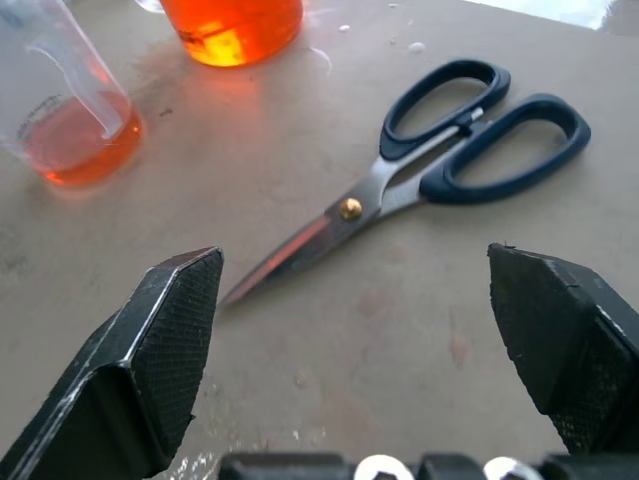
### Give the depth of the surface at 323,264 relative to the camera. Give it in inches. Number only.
6.3

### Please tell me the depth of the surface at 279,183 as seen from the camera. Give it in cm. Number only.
18.5

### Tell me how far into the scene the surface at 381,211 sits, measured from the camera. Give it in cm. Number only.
16.6

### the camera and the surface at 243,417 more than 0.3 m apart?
no

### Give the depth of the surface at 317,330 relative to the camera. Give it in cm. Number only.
14.7

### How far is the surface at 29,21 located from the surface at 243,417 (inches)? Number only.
7.4

